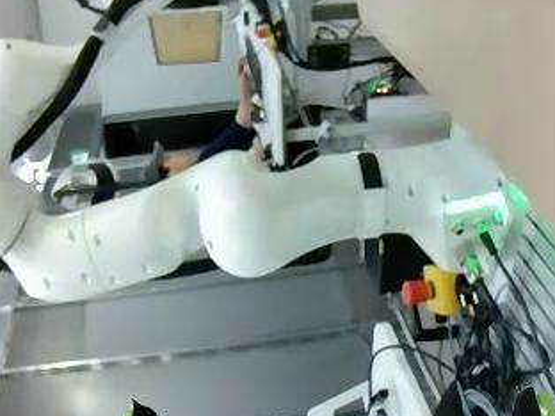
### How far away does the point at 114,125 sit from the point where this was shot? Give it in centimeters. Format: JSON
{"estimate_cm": 599}

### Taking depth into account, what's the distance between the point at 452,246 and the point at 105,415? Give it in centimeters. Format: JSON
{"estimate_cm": 297}

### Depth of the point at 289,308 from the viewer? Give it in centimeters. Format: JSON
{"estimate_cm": 401}

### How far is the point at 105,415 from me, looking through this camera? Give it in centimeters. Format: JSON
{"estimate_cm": 334}

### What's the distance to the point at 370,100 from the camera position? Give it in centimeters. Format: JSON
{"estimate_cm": 245}

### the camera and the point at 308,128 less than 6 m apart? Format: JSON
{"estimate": true}

